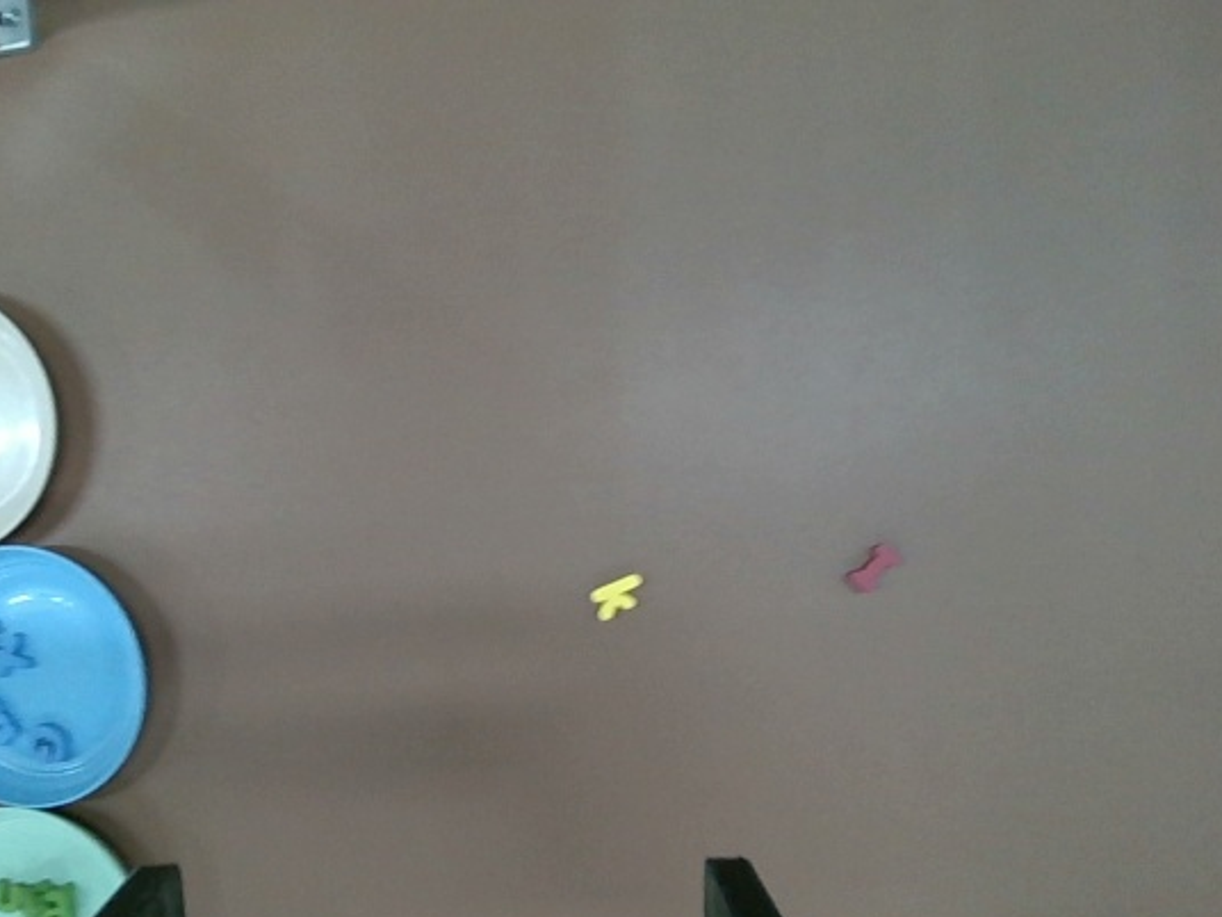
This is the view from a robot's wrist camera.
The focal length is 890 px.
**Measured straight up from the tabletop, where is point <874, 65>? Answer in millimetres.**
0

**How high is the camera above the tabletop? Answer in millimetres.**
601

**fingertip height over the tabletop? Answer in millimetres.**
447

